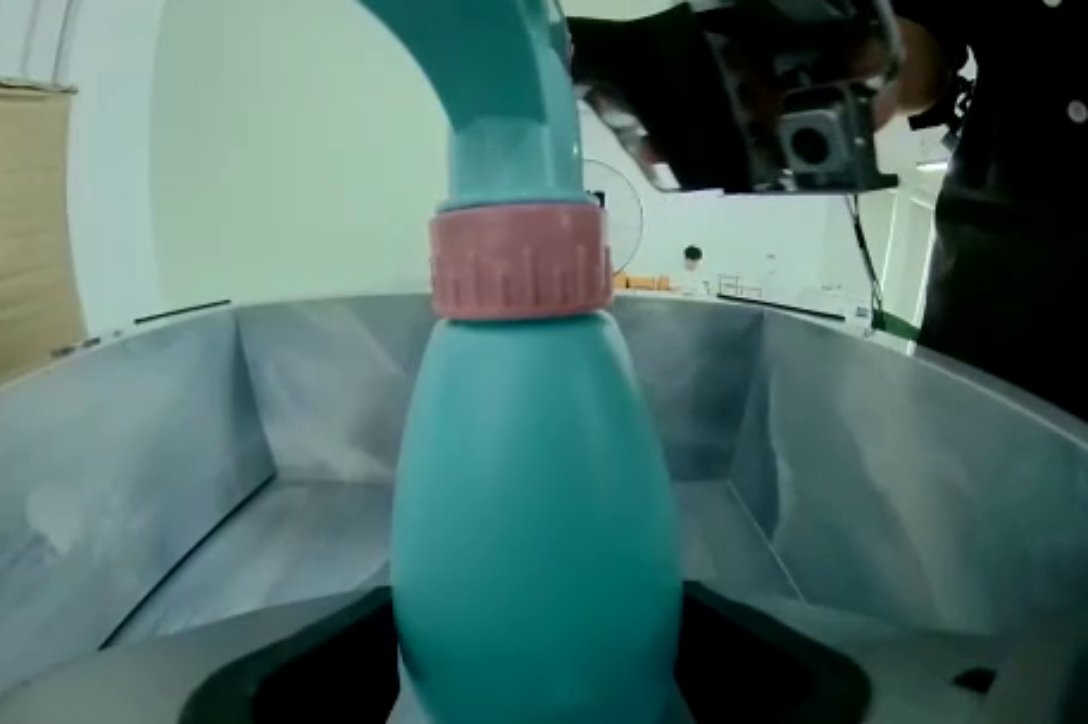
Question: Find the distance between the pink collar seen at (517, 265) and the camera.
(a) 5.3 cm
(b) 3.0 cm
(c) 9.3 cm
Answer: a

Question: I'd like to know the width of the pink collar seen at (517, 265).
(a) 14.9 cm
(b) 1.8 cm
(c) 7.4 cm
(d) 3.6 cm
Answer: b

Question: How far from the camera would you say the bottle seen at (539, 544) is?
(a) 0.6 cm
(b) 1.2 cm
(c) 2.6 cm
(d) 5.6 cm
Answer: d

